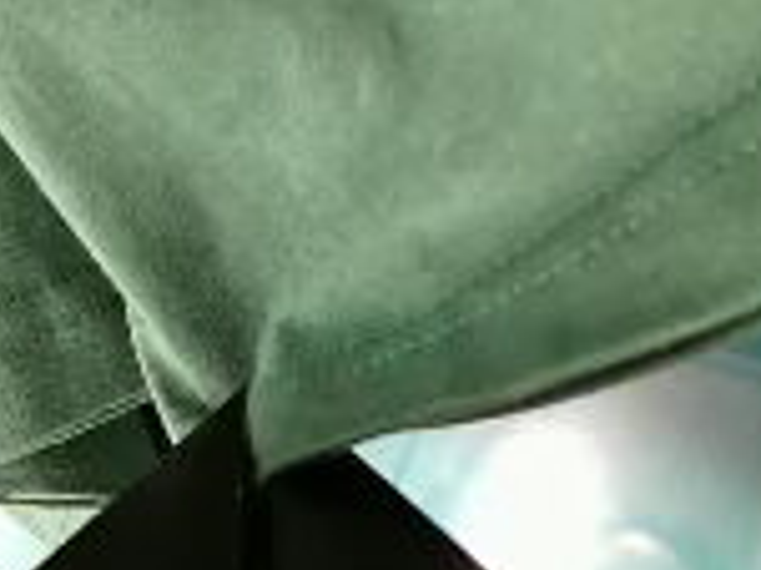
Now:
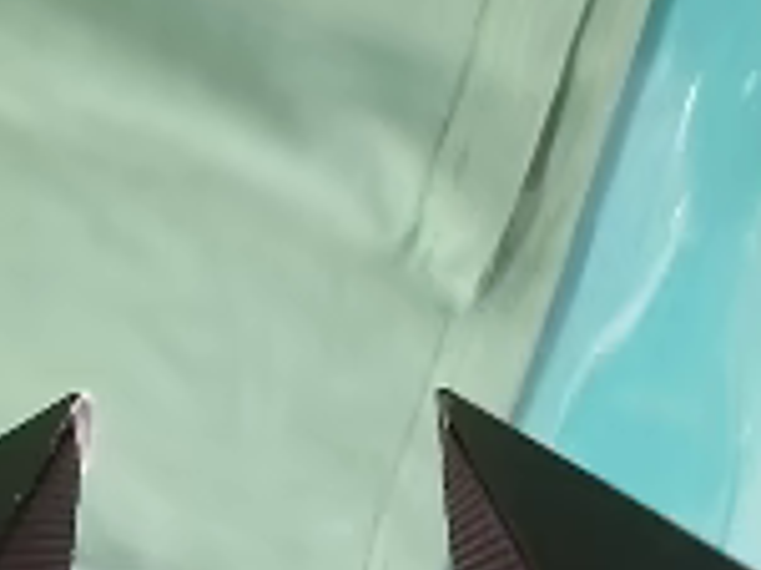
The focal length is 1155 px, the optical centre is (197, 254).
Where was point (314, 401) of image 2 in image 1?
out of view
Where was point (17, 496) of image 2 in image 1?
on the gripper
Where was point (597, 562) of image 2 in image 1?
on the gripper
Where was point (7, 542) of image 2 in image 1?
on the gripper
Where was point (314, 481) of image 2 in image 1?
out of view
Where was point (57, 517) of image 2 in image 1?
on the gripper
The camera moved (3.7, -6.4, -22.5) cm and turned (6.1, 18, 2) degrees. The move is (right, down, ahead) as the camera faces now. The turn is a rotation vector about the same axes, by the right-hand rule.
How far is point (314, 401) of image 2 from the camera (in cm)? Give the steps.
In image 1: out of view, so can't triangulate
Depth by eye ~ 31.8 cm
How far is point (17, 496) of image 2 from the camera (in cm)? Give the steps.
In image 1: it moves with the camera, so can't triangulate
Depth by eye ~ 13.2 cm
